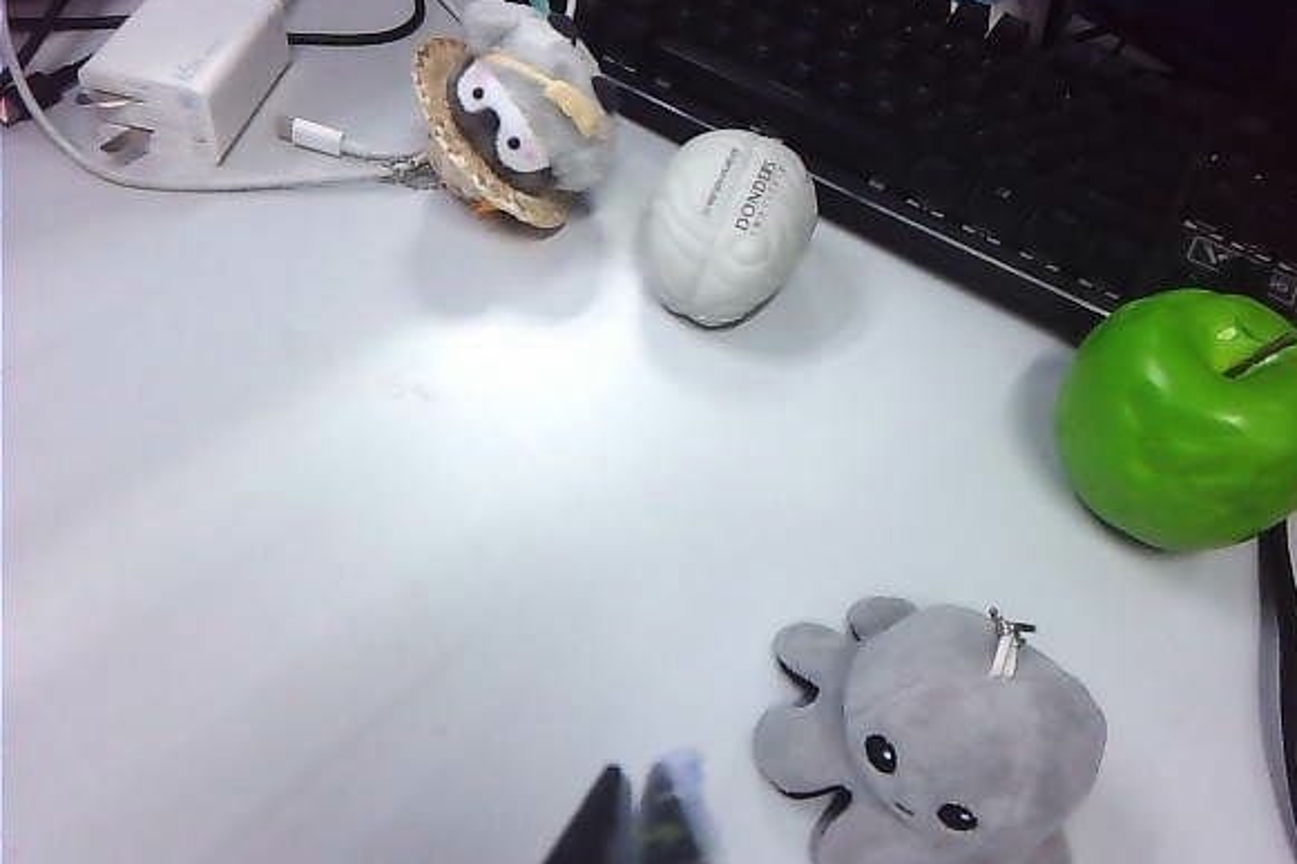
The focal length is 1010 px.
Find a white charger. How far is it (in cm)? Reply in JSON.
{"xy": [186, 72], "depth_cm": 34.8}
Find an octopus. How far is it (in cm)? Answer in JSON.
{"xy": [954, 764], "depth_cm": 22.4}
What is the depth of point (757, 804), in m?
0.259
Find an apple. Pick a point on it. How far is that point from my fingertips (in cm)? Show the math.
Where the fingertips would meet: pixel (632, 776), depth ≈ 9.6 cm
Apple: pixel (1197, 405), depth ≈ 29.5 cm
Ahead = object depth - fingertip depth = 29.5 - 9.6 = 19.9 cm
Right of the fingertips ≈ 14.5 cm
Down from the fingertips ≈ -3.0 cm
Total distance = sqrt(ahead^2 + right^2 + down^2) = sqrt(19.9^2 + 14.5^2 + (-3.0)^2) = 24.8 cm
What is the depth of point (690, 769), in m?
0.262
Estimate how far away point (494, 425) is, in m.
0.320
